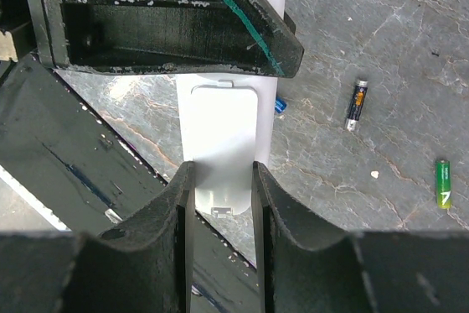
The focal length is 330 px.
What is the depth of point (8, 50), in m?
0.093
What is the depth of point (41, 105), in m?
0.314
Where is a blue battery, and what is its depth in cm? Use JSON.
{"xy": [281, 104], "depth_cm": 27.7}
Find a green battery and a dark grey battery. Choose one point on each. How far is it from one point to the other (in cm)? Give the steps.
Green battery: pixel (441, 165), depth ≈ 27.5 cm
Dark grey battery: pixel (361, 86), depth ≈ 26.5 cm
Offset in the image plane ≈ 9.8 cm
Depth offset = 27.5 - 26.5 = 1.0 cm
Distance = √(offset in the image plane² + depth offset²) = √(9.8² + 1.0²) = 9.9 cm
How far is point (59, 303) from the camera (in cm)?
3.1
